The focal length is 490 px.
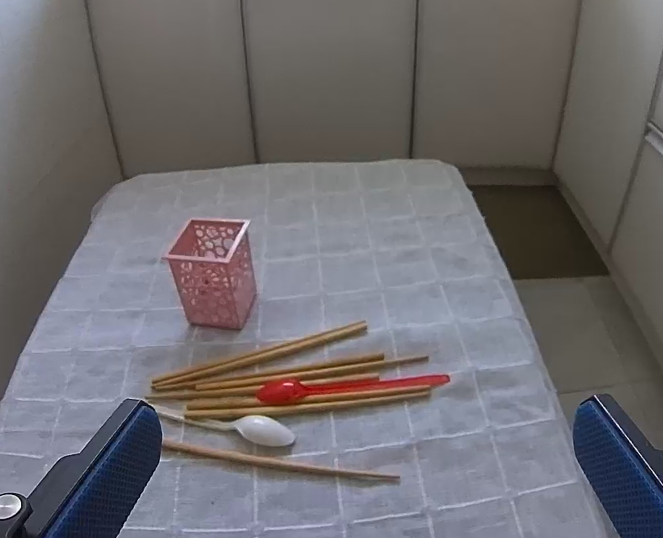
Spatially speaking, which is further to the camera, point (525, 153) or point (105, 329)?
point (525, 153)

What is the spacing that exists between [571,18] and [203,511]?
3.895ft

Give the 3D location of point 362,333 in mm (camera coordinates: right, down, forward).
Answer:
(32, 68, 516)

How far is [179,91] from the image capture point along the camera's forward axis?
109.7 centimetres

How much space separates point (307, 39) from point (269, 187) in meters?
0.479

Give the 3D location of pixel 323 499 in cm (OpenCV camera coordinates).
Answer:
(-0.9, 19.2, 37.9)

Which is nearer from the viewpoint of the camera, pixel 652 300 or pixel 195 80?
pixel 652 300

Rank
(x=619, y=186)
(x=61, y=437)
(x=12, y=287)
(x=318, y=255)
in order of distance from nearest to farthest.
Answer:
(x=61, y=437) < (x=318, y=255) < (x=12, y=287) < (x=619, y=186)

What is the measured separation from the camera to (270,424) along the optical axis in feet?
1.399

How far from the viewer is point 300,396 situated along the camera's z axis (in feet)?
1.473

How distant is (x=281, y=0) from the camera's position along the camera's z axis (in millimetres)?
957

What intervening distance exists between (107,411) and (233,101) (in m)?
0.863

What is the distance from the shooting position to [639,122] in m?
0.773

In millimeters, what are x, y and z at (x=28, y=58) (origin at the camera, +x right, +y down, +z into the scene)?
(-599, -399, 762)

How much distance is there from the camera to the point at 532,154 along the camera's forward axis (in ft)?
3.936

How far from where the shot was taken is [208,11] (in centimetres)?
97.0

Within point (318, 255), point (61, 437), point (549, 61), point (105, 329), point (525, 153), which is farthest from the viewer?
point (525, 153)

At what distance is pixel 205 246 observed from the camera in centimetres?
54.2

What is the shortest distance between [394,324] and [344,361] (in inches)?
2.97

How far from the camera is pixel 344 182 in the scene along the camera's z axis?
29.03 inches

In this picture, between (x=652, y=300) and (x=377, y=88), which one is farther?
(x=377, y=88)

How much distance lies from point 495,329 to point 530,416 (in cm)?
11.4

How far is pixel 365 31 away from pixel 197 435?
91.3 cm
